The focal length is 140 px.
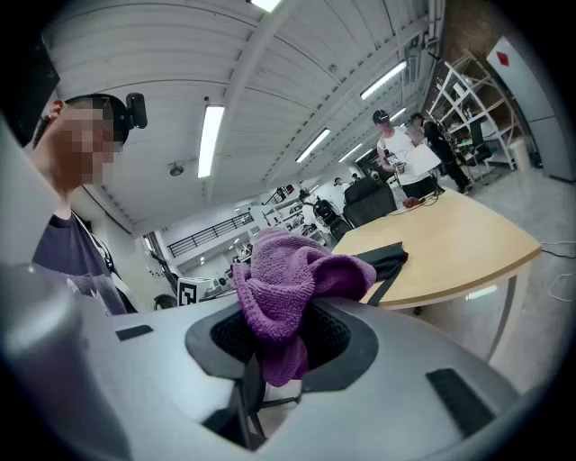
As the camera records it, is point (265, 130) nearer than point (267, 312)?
No

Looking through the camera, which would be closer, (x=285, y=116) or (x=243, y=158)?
(x=285, y=116)

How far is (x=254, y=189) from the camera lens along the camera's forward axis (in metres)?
3.91

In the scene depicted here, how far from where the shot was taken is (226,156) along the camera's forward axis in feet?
7.62

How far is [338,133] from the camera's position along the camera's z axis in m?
3.71

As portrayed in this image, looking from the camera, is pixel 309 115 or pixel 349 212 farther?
pixel 309 115

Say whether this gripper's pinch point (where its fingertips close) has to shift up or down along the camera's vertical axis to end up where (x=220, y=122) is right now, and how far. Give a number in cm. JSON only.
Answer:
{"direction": "up", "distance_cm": 125.3}

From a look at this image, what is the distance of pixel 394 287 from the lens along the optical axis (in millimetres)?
356

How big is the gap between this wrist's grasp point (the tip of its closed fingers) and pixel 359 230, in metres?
1.26

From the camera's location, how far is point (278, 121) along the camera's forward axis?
2.18 metres

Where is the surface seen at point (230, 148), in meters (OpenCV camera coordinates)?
(-1.022, -1.461, 2.202)

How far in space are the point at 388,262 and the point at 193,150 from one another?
2700 millimetres

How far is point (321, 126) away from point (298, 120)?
29.08 inches

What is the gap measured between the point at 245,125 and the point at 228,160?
0.82 meters

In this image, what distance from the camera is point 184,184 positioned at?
2.31m

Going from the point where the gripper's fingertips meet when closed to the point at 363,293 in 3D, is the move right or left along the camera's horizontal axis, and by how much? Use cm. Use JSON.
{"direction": "right", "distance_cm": 7.0}

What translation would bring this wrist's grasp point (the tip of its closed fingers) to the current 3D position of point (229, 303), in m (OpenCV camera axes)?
(-0.028, -0.005, -0.031)

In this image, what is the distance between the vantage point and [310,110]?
2.23 metres

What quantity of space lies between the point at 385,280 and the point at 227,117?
2251mm

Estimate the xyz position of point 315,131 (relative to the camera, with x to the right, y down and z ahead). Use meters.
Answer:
(0.681, -2.251, 2.757)

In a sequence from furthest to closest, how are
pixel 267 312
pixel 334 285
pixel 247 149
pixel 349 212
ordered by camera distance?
pixel 247 149 → pixel 349 212 → pixel 334 285 → pixel 267 312

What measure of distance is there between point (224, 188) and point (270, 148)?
1.55 metres

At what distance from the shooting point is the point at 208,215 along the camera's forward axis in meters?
4.75

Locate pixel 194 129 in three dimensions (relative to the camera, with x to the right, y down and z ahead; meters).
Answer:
(-1.304, -1.400, 1.470)

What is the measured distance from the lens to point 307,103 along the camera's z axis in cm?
200.7

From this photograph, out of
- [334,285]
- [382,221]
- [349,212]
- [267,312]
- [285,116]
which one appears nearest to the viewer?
[267,312]

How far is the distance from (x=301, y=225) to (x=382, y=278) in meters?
3.71
